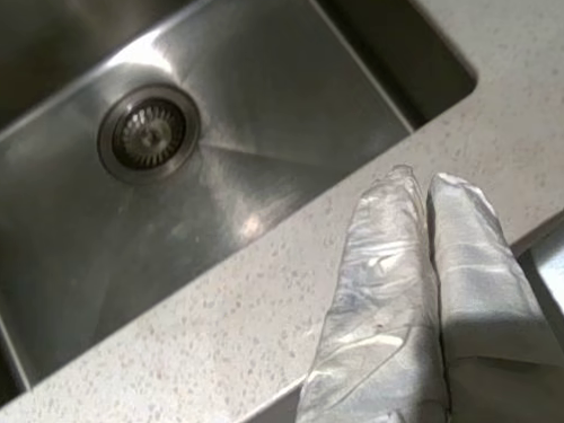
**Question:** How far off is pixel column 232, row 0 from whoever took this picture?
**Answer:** ~85.8 centimeters

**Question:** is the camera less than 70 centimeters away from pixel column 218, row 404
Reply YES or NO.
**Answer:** YES

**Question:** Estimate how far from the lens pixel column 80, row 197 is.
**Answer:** ~84.5 centimeters

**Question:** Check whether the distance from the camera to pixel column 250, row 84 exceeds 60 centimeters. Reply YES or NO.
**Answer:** YES

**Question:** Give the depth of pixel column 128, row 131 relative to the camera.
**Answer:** ~85.1 centimeters

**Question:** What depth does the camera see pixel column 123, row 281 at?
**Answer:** ~78.8 centimeters

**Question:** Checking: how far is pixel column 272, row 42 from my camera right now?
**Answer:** ~81.8 centimeters

